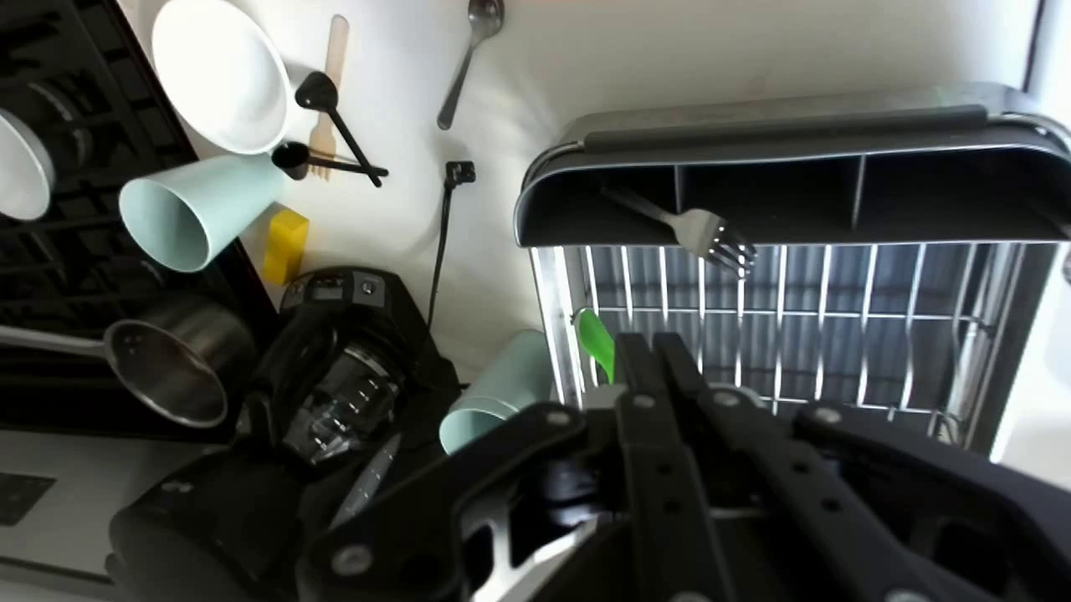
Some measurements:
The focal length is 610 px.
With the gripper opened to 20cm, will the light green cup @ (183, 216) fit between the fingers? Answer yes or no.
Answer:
yes
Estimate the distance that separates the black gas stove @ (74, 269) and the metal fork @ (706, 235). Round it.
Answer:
82cm
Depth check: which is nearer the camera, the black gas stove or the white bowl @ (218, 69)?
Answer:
the white bowl
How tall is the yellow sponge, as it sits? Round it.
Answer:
3cm
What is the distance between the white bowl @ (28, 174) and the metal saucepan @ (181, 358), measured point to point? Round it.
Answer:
26cm
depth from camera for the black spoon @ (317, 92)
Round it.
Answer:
54cm
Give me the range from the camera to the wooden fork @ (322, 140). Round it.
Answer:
59cm
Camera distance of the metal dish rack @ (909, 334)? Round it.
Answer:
47cm
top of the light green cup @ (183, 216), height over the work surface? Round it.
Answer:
13cm
